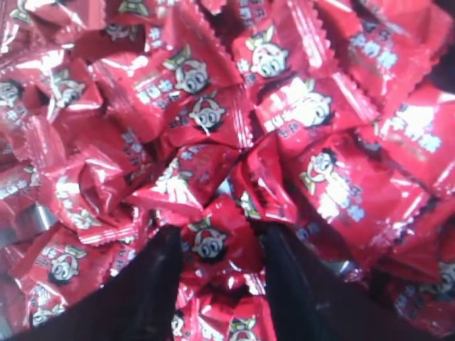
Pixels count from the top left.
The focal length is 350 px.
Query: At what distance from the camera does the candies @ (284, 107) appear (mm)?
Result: Around 111 millimetres.
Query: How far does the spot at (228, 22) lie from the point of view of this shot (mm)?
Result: Estimated at 109 millimetres.
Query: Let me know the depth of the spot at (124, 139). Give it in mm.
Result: I'd say 122 millimetres.
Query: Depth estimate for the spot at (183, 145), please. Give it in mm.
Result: Around 126 millimetres.
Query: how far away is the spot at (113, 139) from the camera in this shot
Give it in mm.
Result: Estimated at 121 millimetres.
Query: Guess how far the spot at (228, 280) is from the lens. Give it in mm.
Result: Approximately 127 millimetres.
